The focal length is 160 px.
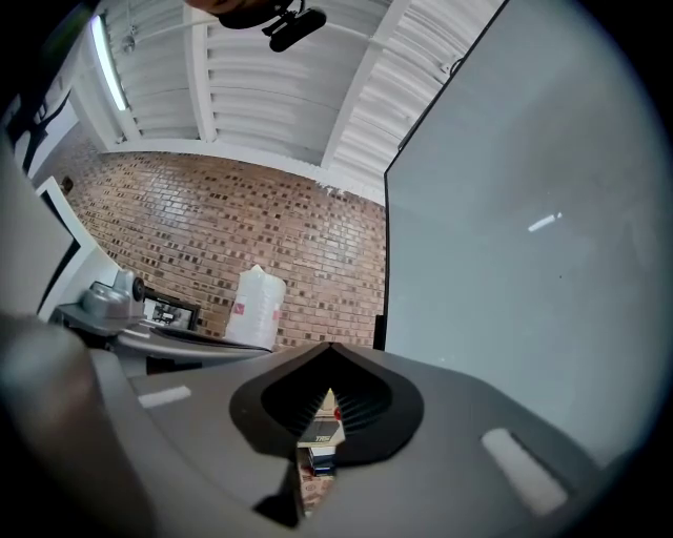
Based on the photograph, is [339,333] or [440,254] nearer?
[440,254]

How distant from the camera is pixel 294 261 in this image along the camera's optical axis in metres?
1.235

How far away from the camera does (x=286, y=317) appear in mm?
1089

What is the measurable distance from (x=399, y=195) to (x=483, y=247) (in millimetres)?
343

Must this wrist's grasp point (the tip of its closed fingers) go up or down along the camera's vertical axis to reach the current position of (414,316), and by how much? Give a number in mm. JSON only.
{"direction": "down", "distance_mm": 53}

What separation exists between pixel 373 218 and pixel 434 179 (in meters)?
1.409

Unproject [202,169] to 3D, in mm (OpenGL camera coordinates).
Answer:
(-1338, 972, -1165)

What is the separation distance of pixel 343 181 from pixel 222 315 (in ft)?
5.739

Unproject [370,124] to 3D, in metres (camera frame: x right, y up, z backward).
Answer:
(0.355, 1.446, -1.279)

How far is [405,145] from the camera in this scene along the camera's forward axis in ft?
1.510

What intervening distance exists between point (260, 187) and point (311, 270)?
93.0 centimetres

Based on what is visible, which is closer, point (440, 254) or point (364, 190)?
point (440, 254)

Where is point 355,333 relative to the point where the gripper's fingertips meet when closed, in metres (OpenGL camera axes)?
(0.170, -0.492, -1.114)

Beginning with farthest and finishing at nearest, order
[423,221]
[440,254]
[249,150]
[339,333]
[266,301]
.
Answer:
[249,150] > [339,333] > [266,301] > [423,221] > [440,254]

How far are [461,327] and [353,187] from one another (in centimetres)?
181.5

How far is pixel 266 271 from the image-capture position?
44.76 inches

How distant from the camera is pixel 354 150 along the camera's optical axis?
5.240 ft

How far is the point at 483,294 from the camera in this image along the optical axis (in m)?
0.175

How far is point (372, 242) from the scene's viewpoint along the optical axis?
155.8 cm

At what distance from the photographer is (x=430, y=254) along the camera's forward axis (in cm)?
29.9

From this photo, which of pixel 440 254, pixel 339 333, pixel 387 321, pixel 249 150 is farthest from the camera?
pixel 249 150

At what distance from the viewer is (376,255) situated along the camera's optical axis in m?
1.526

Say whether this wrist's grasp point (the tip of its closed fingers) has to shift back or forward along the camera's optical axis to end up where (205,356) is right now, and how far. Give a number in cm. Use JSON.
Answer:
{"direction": "back", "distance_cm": 4.4}

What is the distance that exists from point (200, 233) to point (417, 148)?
147.9 centimetres

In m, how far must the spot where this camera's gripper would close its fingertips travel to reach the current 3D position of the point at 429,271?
0.274

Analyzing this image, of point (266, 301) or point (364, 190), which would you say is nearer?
point (266, 301)

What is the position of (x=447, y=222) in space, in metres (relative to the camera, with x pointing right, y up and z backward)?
(0.216, 0.085, -0.264)
